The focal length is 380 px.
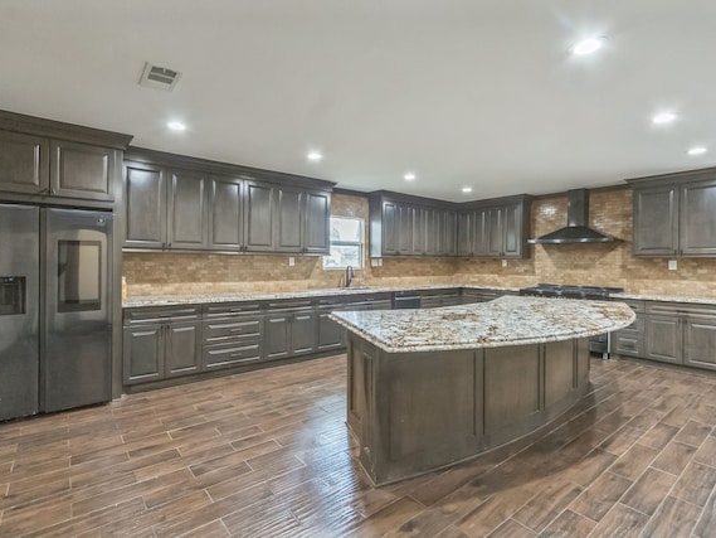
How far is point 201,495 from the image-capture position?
7.03 feet

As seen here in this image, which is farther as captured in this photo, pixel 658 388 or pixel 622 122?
pixel 658 388

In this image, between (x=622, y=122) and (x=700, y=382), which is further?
(x=700, y=382)

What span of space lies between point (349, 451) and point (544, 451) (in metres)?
1.34

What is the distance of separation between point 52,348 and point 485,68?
3948mm

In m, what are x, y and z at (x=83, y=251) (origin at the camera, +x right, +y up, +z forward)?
(-2.43, 0.16, 3.36)

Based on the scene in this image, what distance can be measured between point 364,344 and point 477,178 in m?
3.66

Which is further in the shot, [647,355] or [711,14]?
[647,355]

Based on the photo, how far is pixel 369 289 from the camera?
5.96 m

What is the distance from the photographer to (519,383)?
2.79 meters

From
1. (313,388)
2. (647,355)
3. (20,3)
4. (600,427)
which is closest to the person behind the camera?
(20,3)

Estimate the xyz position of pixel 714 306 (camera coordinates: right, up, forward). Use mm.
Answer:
(4070, -432, 4441)

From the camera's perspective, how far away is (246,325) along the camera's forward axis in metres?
4.47

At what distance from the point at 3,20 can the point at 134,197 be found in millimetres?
2186

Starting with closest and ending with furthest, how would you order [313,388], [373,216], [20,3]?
[20,3] → [313,388] → [373,216]

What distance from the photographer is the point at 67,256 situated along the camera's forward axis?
3.29 m

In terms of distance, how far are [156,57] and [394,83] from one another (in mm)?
1438

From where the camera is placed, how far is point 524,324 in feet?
8.37

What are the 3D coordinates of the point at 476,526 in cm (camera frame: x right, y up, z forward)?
(59, -128, 192)

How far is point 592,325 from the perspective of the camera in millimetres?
2564

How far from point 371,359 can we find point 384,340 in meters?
0.36

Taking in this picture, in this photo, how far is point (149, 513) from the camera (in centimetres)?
199

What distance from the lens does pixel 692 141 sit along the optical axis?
3.66m
